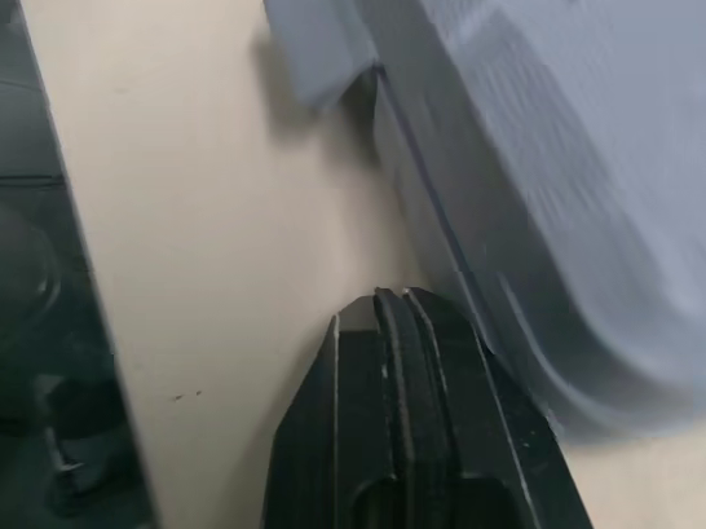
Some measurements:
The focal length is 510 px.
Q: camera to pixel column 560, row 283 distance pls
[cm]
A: 6.0 cm
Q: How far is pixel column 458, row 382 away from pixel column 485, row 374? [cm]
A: 0.4 cm
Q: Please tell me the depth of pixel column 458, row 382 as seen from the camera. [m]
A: 0.064 m
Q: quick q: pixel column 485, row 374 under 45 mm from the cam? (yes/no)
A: no
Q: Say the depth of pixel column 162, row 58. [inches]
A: 4.9 in
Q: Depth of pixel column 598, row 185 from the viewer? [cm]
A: 6.1 cm
